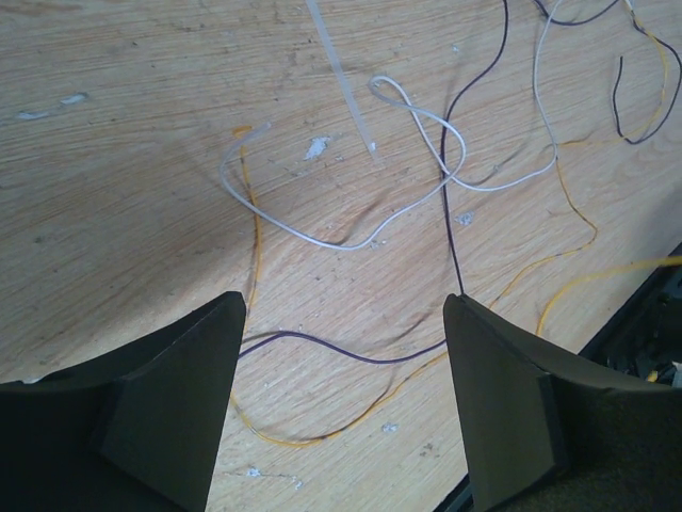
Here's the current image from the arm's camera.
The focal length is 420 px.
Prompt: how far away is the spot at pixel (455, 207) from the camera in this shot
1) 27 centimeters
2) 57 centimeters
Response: 1

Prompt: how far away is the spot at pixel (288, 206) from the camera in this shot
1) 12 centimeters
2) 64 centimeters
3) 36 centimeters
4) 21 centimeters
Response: 4

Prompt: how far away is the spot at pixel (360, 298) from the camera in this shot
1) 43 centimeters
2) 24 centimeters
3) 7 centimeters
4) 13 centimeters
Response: 2

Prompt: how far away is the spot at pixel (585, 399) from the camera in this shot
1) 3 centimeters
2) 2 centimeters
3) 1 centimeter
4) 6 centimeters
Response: 4

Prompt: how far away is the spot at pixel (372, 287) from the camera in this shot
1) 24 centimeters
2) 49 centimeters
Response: 1

